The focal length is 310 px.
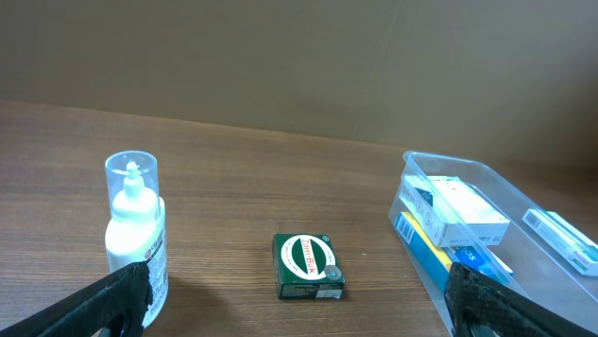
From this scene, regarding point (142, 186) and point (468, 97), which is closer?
point (142, 186)

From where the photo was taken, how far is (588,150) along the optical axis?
788 millimetres

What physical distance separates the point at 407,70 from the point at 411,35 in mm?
65

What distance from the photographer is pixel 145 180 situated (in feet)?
0.657

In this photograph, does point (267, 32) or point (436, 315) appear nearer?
point (436, 315)

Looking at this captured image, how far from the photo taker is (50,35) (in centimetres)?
48.7

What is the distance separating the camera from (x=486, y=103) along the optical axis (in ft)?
2.191

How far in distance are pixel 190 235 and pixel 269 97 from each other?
1.107ft

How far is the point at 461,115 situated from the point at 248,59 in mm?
474

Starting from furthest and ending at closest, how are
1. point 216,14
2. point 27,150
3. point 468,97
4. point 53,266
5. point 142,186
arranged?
point 468,97, point 216,14, point 27,150, point 53,266, point 142,186

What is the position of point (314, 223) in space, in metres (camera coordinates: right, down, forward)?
(0.019, 0.071, 0.394)

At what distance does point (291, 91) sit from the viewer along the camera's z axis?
0.592 meters

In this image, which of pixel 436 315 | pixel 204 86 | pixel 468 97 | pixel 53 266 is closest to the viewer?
pixel 53 266

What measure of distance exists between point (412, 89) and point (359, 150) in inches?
6.57

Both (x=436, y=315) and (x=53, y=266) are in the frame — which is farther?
(x=436, y=315)

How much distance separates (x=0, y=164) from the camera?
0.375 metres

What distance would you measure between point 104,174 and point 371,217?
36.2cm

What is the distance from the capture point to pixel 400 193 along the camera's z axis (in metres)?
0.409

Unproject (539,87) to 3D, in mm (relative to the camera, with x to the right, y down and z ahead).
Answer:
(531, -178, 665)

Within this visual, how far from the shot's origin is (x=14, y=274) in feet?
0.845

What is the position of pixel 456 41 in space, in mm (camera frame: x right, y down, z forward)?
(304, -245, 585)

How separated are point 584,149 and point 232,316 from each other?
3.177ft

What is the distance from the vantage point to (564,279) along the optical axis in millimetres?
309
